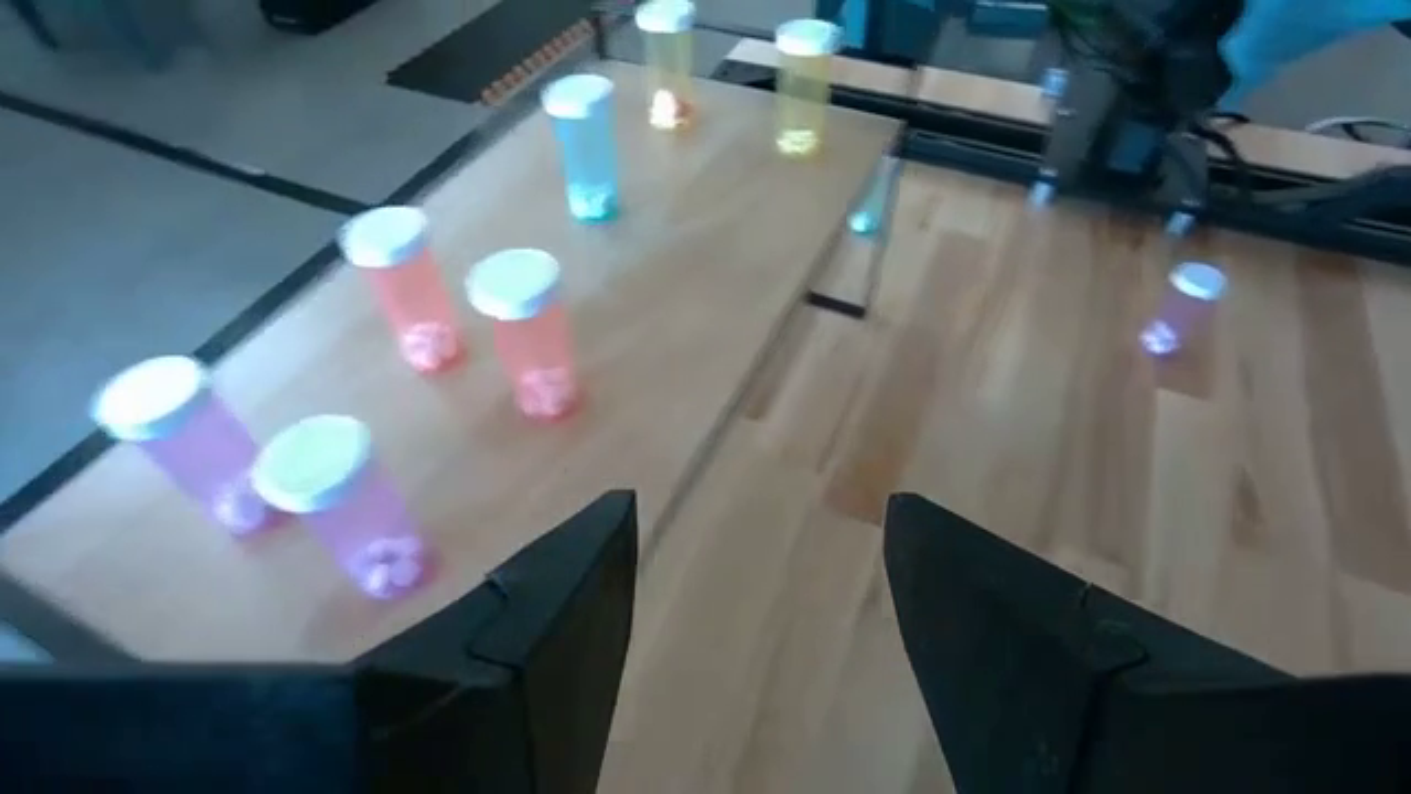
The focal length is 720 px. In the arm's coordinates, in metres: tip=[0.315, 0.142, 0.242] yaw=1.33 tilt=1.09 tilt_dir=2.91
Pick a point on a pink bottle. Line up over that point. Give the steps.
Pink bottle: at (512, 283)
Where the gripper would land: below the image
Gap right in the image ~ -0.073 m
Gap up in the image ~ 0.117 m
Image right, in the arm's axes = (cos(yaw), sin(yaw)) = (cos(1.33), sin(1.33)) = (0.238, 0.971)
Image up, in the arm's axes = (-sin(yaw), cos(yaw)) = (-0.971, 0.238)
Move = gap right * image right + gap up * image up = -0.073 * (0.238, 0.971) + 0.117 * (-0.971, 0.238) = (-0.131, -0.043) m
Goal = tip + move = (0.315, 0.142) + (-0.131, -0.043) = (0.184, 0.099) m
Distance to move = sqrt((-0.131)**2 + (-0.043)**2) = 0.138 m
Lined up to begin with (within 0.02 m)? 0.138 >= 0.02, so no
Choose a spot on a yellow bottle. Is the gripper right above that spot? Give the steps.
Yellow bottle: at (805, 36)
Where the gripper would land: below the image
Gap right in the image ~ 0.035 m
Gap up in the image ~ 0.291 m
Image right, in the arm's axes = (cos(yaw), sin(yaw)) = (cos(1.33), sin(1.33)) = (0.238, 0.971)
Image up, in the arm's axes = (-sin(yaw), cos(yaw)) = (-0.971, 0.238)
Move = gap right * image right + gap up * image up = 0.035 * (0.238, 0.971) + 0.291 * (-0.971, 0.238) = (-0.274, 0.103) m
Goal = tip + move = (0.315, 0.142) + (-0.274, 0.103) = (0.041, 0.245) m
Distance to move = sqrt((-0.274)**2 + 0.103**2) = 0.293 m
Lined up (within 0.02 m)? 0.293 >= 0.02, so no
